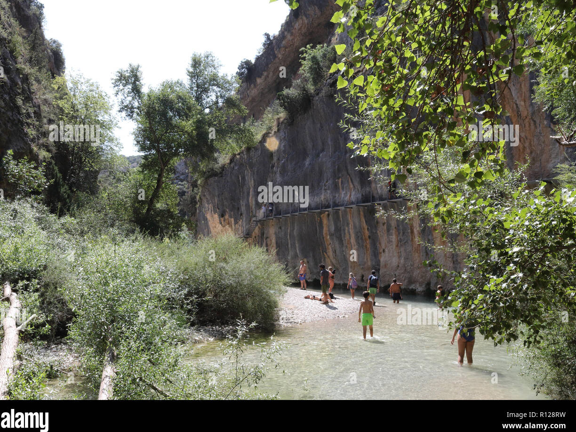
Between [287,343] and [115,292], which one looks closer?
[115,292]

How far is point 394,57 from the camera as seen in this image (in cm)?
379

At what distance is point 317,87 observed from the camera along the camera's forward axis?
31903mm

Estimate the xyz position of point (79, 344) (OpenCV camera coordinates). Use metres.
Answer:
(-4.24, 2.61, 7.76)

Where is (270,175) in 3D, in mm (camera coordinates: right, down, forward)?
(-1594, -3709, 35461)

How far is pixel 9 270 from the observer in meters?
10.8

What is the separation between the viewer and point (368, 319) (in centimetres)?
1188

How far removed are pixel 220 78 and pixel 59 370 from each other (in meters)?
29.1

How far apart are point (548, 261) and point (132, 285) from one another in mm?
7495

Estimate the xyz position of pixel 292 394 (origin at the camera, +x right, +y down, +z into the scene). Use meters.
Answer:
(0.08, 3.48, 7.50)

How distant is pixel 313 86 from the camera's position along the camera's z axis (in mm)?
32525

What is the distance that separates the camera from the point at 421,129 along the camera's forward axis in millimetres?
3470

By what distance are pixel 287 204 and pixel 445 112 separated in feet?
97.9

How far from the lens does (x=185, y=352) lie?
797 centimetres

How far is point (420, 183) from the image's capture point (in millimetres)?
19621

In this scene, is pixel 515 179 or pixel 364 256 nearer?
pixel 515 179

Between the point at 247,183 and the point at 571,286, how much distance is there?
35.3 meters

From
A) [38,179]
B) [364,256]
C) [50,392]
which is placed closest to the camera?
[50,392]

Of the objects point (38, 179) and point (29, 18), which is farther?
point (29, 18)

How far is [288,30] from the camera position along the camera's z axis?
4962 cm

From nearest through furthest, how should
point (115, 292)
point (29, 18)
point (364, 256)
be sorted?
point (115, 292) → point (364, 256) → point (29, 18)

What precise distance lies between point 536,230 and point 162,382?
4967 mm

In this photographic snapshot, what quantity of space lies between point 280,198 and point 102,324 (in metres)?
26.6
